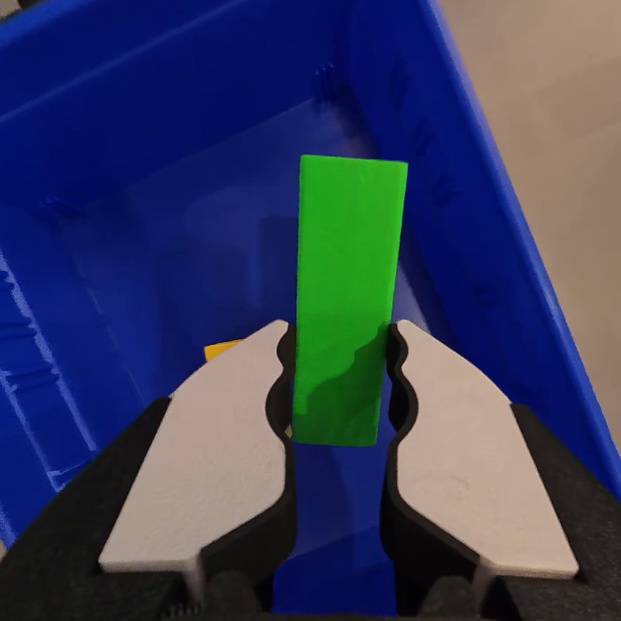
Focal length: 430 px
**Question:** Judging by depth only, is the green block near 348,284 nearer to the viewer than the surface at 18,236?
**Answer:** Yes

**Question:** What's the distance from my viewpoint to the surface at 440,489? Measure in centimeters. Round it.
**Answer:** It's 7 cm away.

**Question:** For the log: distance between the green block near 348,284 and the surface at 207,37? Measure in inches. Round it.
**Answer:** Looks like 5 in.

